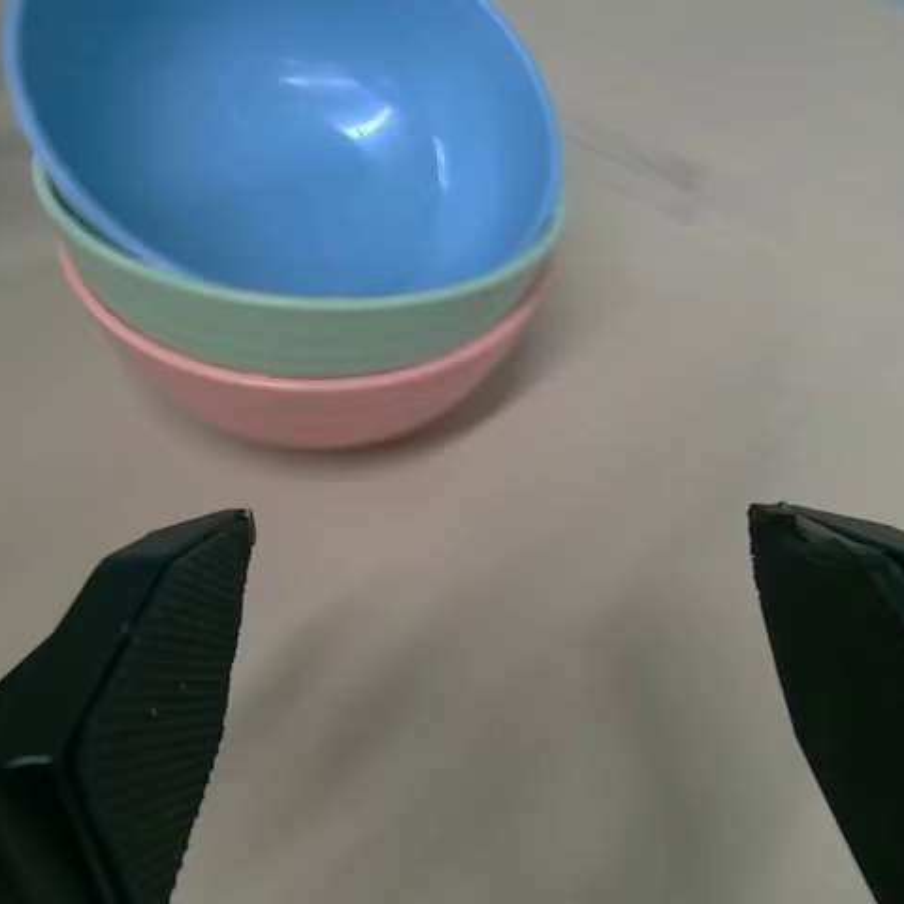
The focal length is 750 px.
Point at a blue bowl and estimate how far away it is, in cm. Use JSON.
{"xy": [285, 142], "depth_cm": 24.4}
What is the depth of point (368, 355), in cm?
17.5
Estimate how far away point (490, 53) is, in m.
0.23
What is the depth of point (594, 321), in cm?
27.7
